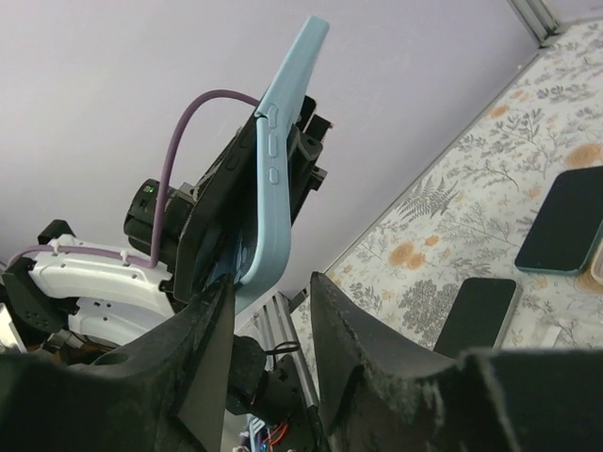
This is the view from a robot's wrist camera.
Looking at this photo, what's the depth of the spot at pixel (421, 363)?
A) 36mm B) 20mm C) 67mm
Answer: C
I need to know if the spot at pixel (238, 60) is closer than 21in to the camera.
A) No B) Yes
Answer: A
